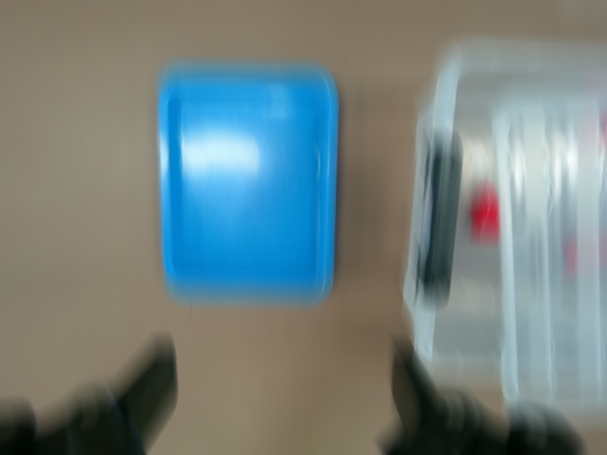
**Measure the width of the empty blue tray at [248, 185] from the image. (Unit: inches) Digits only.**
10.4

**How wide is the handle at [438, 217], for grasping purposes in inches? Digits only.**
1.5

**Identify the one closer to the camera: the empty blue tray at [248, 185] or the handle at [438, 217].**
handle

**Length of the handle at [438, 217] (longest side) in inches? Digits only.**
7.1

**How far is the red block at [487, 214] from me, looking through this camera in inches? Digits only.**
21.8

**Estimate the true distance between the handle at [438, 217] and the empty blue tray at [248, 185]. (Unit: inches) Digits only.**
11.7

